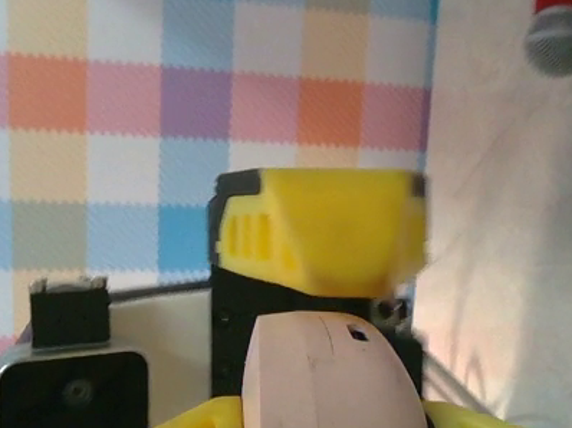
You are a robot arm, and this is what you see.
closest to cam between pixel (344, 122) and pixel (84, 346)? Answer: pixel (84, 346)
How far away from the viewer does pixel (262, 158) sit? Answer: 75.0 centimetres
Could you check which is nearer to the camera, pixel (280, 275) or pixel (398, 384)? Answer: pixel (398, 384)
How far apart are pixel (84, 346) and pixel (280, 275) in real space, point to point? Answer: 8.7 centimetres
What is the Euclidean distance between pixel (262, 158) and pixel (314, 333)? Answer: 66.8 centimetres
